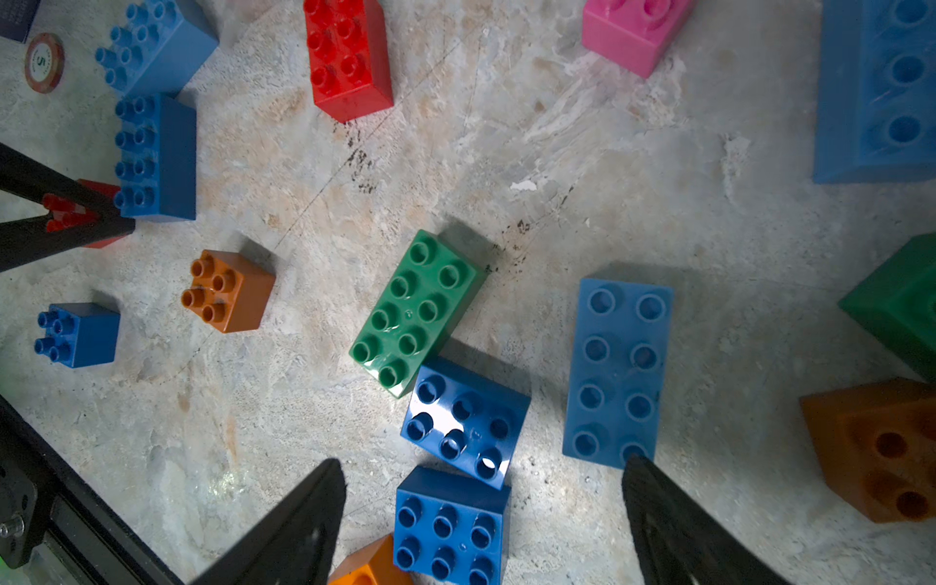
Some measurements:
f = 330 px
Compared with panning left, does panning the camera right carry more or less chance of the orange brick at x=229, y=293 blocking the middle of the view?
less
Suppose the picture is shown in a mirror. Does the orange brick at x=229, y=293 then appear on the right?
yes
